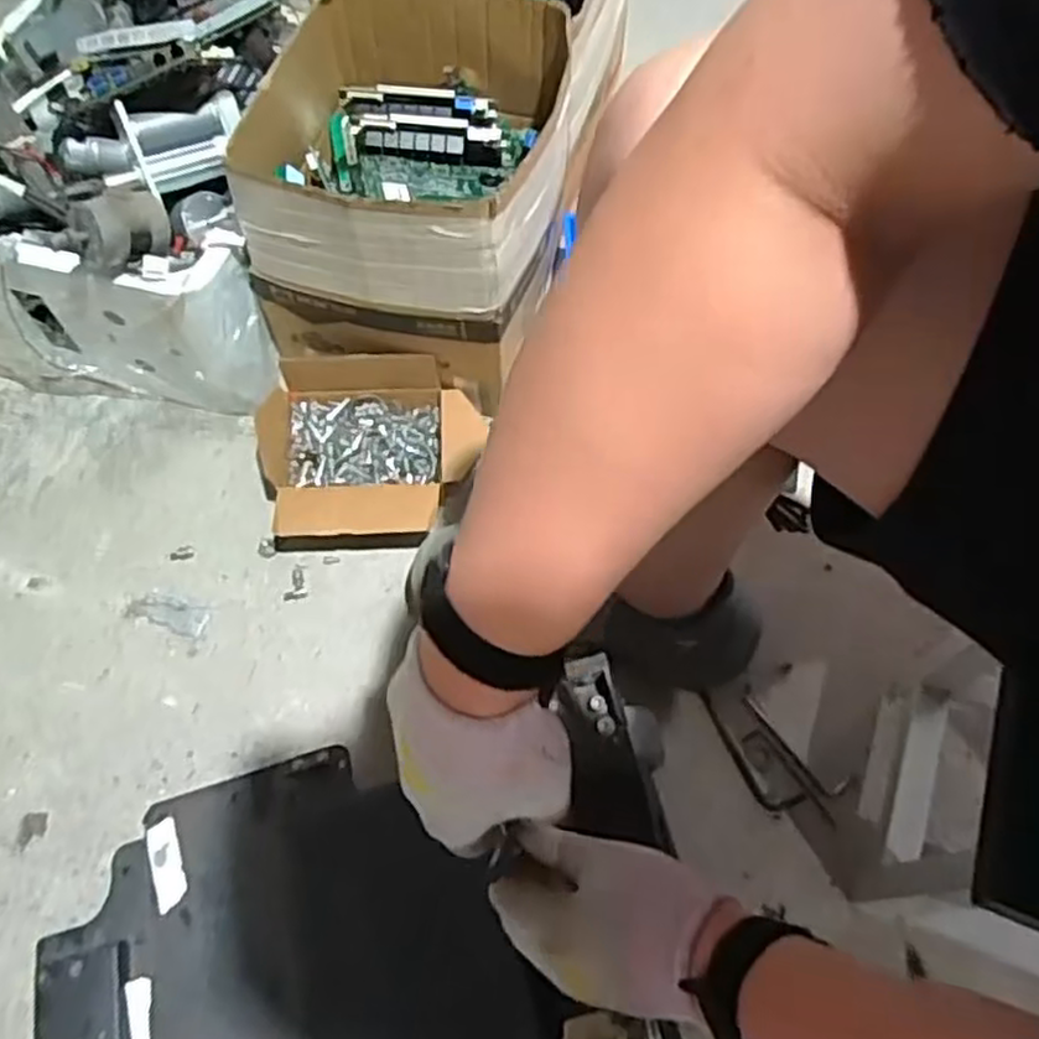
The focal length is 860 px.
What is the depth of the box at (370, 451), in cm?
85.3
